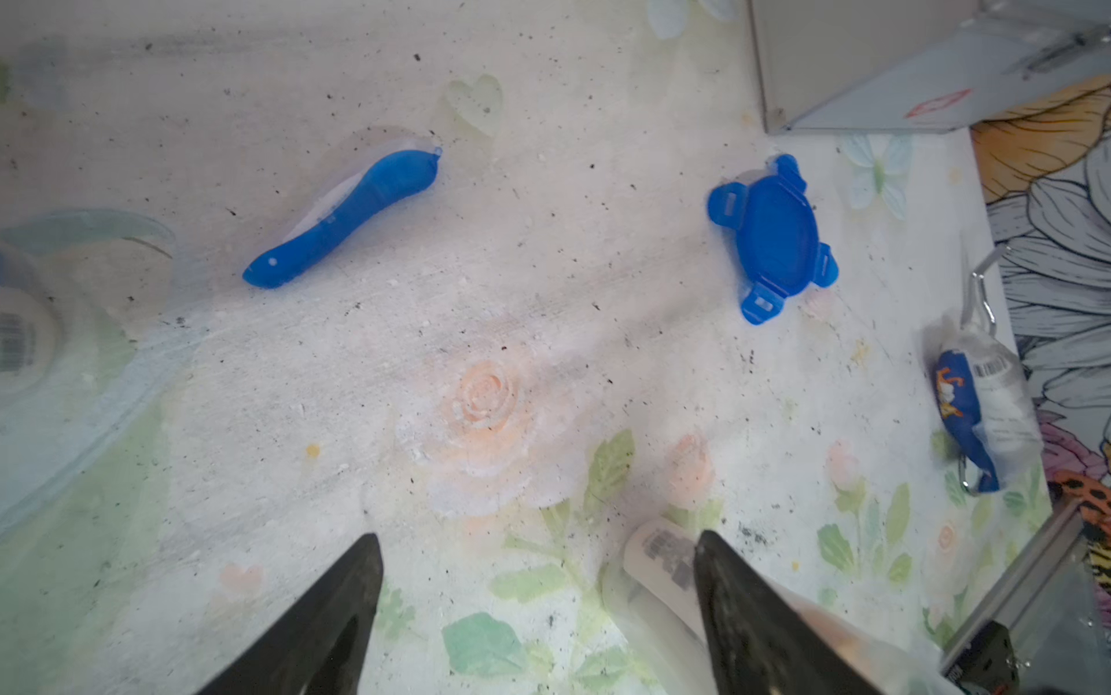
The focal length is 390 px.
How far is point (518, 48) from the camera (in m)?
0.234
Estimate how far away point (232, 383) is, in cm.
17.9
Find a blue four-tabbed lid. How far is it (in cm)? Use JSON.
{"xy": [772, 237], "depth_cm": 29.1}
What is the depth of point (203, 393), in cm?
17.5
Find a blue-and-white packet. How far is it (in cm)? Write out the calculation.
Position in the image: (973, 414)
Edges: (966, 292), (1001, 489)
Size in the image = √((1001 - 966)² + (489 - 292)²) = 200 px
Real size ≈ 17.8 cm
Distance from the camera = focal length · real size / size in the image = 390 · 17.8 / 200 = 34.7 cm
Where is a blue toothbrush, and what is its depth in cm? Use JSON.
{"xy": [343, 216], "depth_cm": 18.6}
